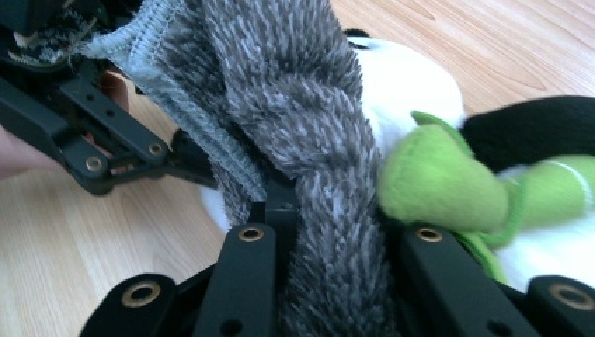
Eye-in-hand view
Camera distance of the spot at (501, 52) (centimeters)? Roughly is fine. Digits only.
23
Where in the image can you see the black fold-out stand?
not visible
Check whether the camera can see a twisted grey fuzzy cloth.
yes
